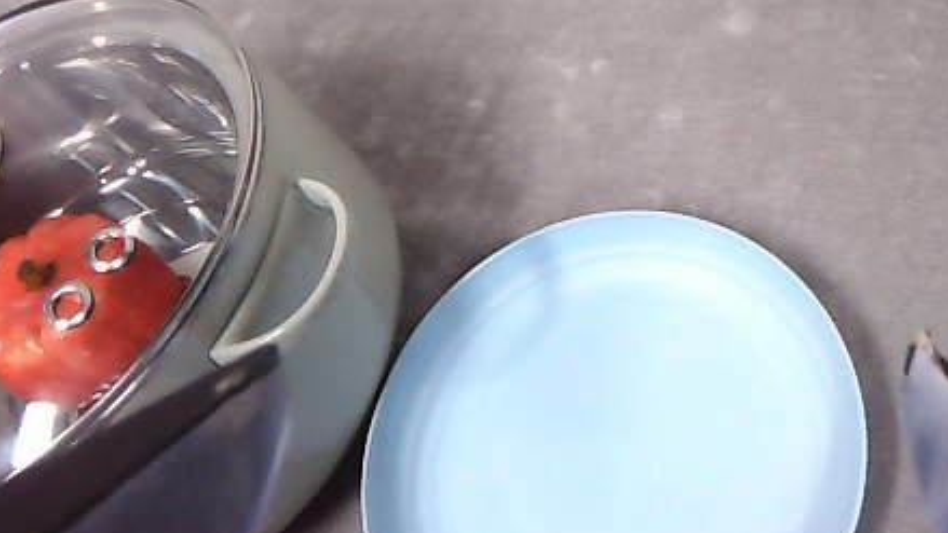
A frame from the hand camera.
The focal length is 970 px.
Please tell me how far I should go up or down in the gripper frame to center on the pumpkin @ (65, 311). down by 11.2cm
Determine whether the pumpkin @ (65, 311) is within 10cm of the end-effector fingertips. no
